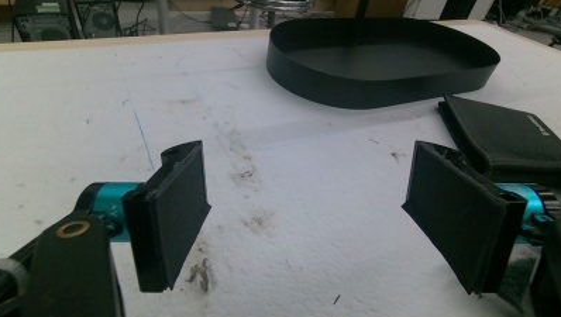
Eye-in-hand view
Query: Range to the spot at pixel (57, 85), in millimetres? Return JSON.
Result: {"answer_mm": 256}
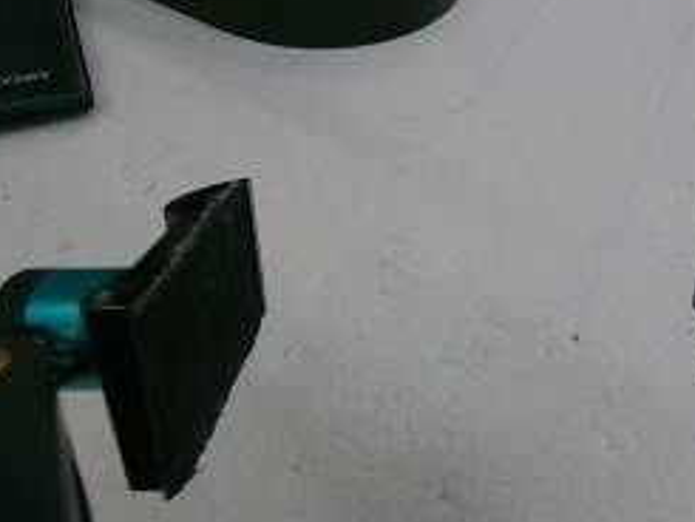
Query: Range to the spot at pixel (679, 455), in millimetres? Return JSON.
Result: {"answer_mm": 157}
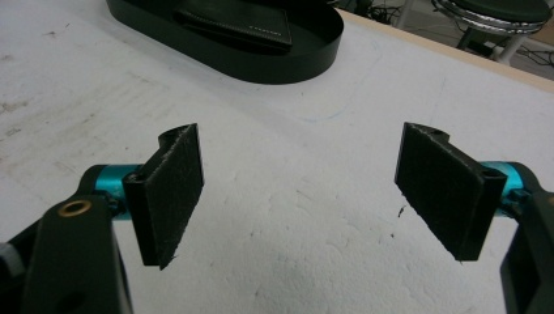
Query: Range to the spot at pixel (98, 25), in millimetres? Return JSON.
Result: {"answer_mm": 307}
